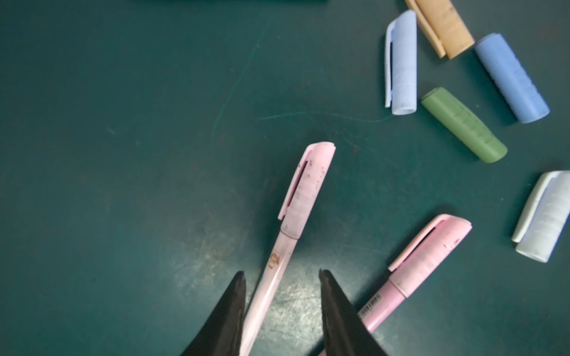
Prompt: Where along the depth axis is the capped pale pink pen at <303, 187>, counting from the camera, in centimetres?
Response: 11.9 centimetres

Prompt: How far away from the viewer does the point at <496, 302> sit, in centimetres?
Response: 13.3 centimetres

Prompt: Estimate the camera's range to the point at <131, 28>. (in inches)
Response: 5.1 inches

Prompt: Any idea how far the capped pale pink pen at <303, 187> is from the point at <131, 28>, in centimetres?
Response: 14.7 centimetres

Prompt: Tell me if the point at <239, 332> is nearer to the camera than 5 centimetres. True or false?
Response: false

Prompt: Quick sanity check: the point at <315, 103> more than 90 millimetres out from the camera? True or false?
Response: true

